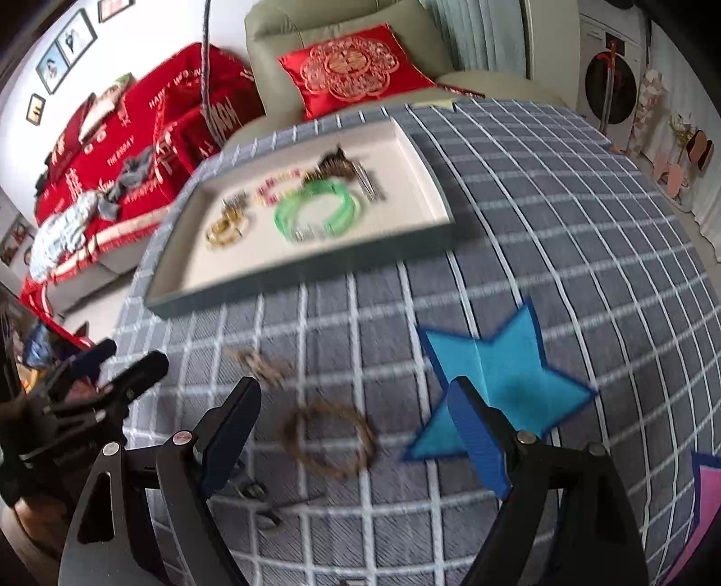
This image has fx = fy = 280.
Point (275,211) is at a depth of 0.278 m.
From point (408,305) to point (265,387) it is 0.115 m.
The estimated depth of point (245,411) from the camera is 0.095 m.
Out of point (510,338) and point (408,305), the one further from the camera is point (408,305).
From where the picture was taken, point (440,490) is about 0.125 m away.
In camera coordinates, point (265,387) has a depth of 0.183 m.
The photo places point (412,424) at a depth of 0.149 m.
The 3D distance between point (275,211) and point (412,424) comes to 0.244 m.
